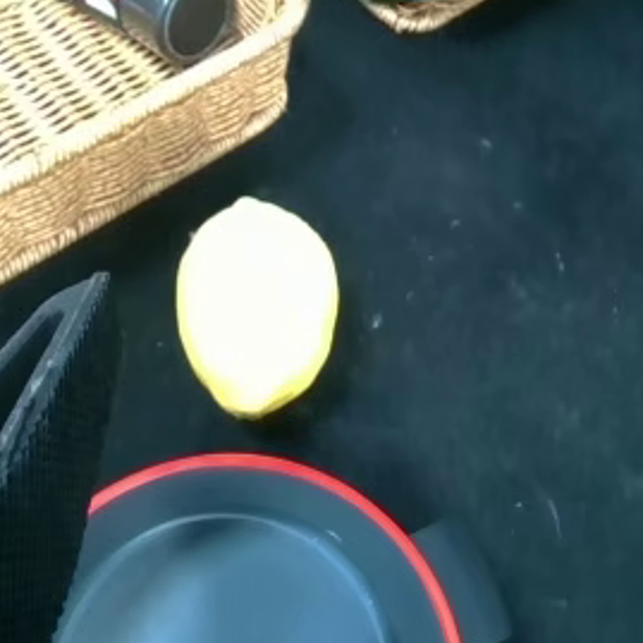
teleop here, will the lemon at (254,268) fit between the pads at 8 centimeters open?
yes
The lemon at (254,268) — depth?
29.3 centimeters
